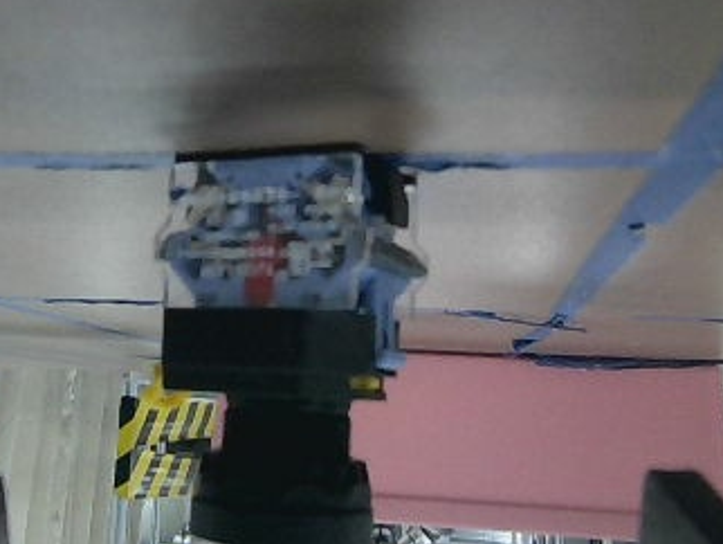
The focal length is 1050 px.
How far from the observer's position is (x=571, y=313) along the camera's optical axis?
1.292 feet

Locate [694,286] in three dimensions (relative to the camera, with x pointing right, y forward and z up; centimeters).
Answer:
(9.4, 31.2, -0.4)

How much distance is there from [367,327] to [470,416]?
1.638 ft

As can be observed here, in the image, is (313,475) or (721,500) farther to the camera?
(313,475)

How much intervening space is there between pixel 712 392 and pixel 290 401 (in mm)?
529

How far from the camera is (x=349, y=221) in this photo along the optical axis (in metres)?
0.155

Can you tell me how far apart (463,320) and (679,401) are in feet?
0.823

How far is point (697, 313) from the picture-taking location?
0.380 meters

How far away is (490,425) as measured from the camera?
2.113 ft

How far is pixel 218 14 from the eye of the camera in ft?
0.358

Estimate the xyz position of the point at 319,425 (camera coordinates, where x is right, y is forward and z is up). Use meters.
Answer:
(-0.006, 0.162, -0.023)

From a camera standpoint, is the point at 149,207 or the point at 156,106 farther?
the point at 149,207

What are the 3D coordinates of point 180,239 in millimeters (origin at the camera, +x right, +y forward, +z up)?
(-28, 163, 5)

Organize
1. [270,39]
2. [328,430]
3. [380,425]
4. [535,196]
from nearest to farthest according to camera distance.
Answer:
[270,39] < [328,430] < [535,196] < [380,425]

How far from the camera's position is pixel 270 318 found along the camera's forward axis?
15.5 cm

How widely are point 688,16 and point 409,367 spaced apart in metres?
0.553

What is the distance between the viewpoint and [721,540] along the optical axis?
126 millimetres

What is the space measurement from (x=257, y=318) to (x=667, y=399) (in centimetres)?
52.7

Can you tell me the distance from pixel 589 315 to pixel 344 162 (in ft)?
0.851

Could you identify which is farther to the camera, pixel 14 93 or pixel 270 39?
pixel 14 93

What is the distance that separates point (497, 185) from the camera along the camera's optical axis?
185mm

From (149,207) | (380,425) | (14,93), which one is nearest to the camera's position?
(14,93)

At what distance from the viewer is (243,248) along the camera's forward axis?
15.9 centimetres
